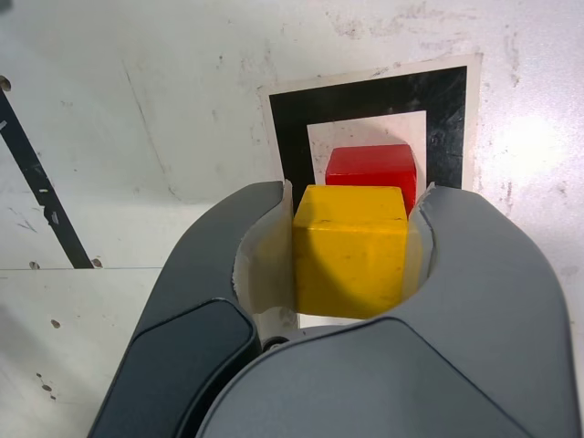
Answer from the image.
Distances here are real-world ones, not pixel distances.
How far is pixel <558, 119> located from pixel <493, 54>? Round it. Tell me briefly.
About 5 centimetres apart.
which is nearer, pixel <84, 411> or pixel <493, 54>
Tell me briefly.
Pixel <493, 54> is nearer.
Is pixel <32, 23> or pixel <211, 308> the nearer one? Tell me briefly.
pixel <211, 308>
In this photo, does pixel <517, 131> lie less than 9 centimetres from the point the shot was taken from? Answer yes or no.
No.
